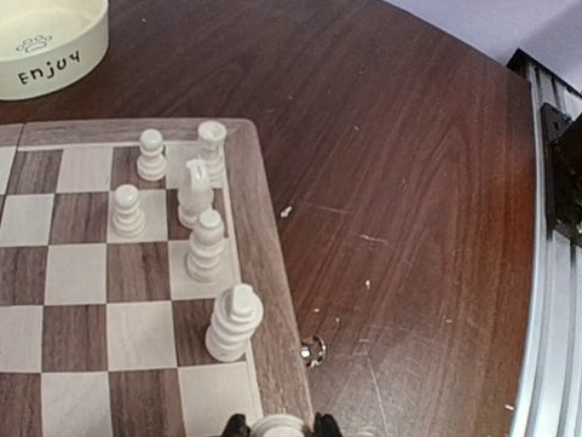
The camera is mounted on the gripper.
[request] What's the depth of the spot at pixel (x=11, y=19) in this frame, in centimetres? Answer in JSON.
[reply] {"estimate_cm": 27.4}
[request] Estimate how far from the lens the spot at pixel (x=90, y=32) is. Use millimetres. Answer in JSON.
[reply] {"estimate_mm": 249}
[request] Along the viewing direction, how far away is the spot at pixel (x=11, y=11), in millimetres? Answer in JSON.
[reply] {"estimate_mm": 270}
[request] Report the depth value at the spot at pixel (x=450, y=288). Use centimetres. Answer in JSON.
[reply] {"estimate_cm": 24.3}
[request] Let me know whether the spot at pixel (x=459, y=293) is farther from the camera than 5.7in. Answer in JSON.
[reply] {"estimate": true}
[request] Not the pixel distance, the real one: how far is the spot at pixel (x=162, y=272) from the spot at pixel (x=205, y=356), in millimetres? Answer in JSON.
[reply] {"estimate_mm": 43}
